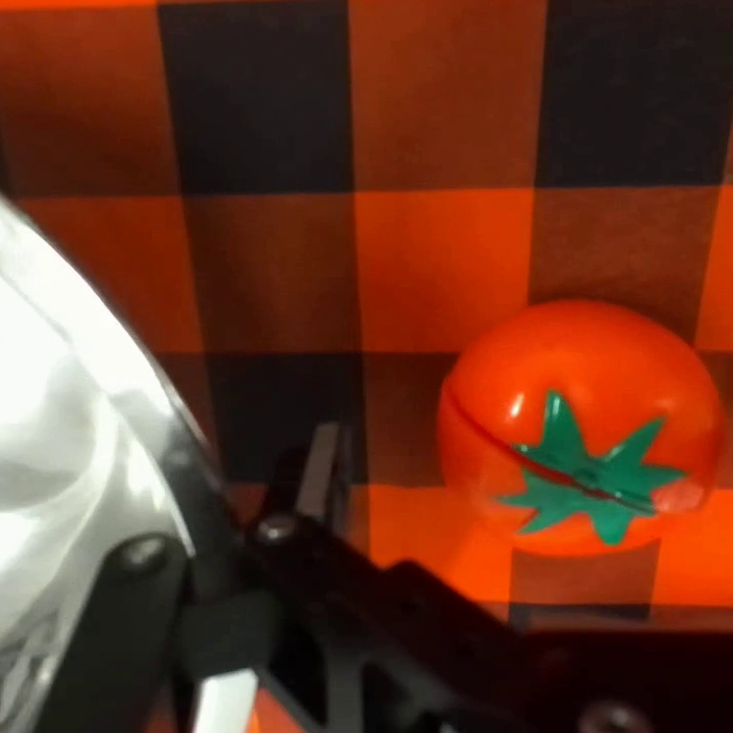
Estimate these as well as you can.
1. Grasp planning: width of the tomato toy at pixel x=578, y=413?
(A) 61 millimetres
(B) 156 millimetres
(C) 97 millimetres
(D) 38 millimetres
A
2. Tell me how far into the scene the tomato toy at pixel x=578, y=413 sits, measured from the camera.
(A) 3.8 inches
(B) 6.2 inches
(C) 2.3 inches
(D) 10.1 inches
B
